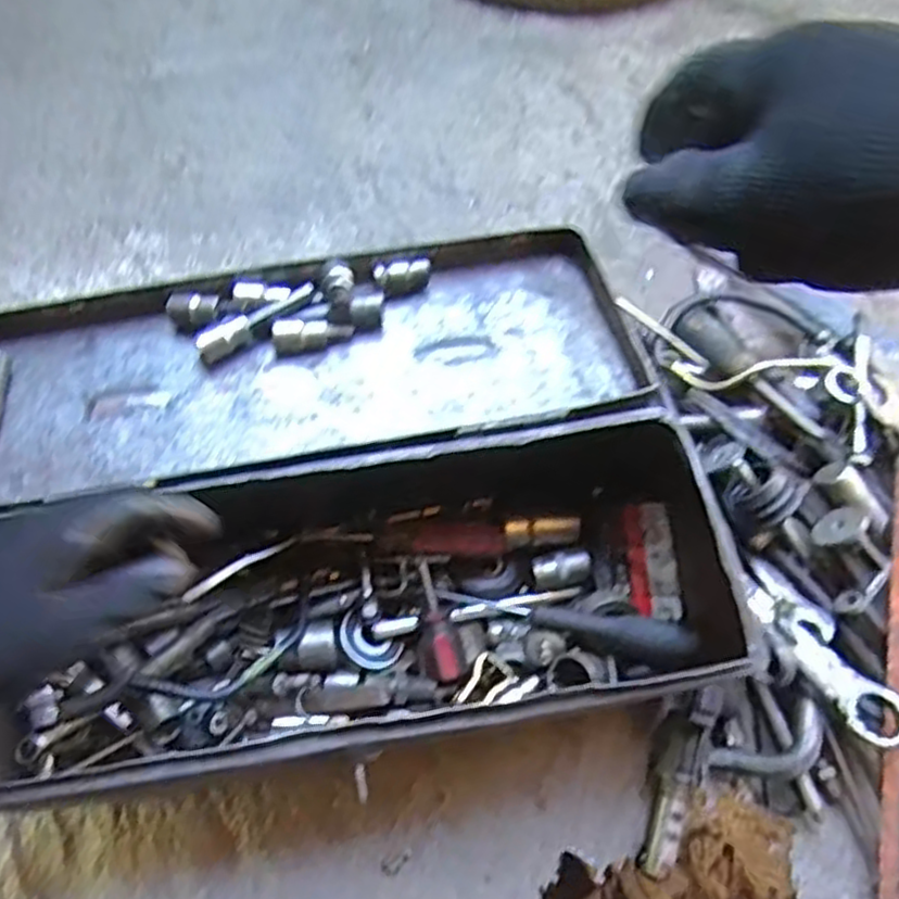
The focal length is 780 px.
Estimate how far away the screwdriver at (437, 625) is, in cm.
52.4
